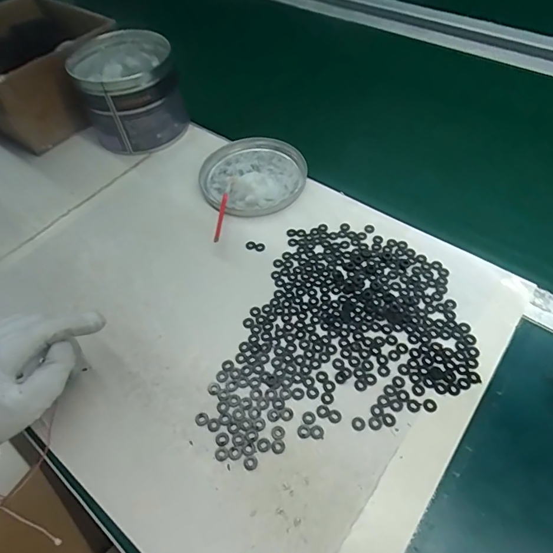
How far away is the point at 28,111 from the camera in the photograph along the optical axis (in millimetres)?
501

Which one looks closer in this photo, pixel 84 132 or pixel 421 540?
pixel 421 540

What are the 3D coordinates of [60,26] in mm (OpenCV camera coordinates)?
(-304, -352, 568)

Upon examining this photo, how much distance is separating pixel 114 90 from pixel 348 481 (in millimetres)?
462

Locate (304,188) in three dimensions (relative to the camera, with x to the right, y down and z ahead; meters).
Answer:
(0.033, -0.105, 0.481)

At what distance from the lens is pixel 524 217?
31.59 inches

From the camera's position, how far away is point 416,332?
36.6 cm

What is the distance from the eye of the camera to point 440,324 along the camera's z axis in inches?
14.54

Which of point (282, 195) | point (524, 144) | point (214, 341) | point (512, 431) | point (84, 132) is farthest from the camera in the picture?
point (524, 144)

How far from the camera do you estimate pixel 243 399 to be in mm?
338

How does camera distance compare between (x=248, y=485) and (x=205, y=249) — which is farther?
(x=205, y=249)

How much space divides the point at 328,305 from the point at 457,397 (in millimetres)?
135

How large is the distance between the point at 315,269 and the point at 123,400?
215 millimetres

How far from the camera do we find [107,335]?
0.380 m

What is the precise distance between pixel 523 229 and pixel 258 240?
0.644m

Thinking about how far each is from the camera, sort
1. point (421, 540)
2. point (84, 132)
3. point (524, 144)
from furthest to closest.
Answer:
point (524, 144) > point (84, 132) > point (421, 540)

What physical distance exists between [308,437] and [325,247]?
0.641ft

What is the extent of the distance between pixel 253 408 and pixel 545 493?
22.0 centimetres

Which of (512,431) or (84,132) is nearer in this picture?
(512,431)

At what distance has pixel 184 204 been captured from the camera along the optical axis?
1.564ft

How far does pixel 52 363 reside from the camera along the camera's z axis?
30.6cm

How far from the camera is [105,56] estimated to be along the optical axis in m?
0.527

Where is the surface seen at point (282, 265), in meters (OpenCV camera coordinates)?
(0.006, -0.012, 0.417)
